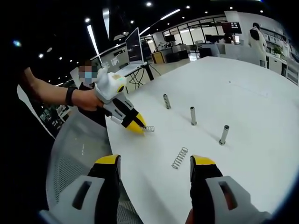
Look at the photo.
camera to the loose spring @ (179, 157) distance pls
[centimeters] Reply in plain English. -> Looks like 21 cm.
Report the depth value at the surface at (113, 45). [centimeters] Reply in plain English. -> The camera is 444 cm from the surface at (113, 45).
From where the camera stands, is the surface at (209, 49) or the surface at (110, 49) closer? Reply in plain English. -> The surface at (209, 49) is nearer the lens.
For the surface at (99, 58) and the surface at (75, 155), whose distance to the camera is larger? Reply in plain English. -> That's the surface at (99, 58).
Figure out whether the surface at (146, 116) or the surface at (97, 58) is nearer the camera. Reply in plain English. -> It looks like the surface at (146, 116) is nearer.
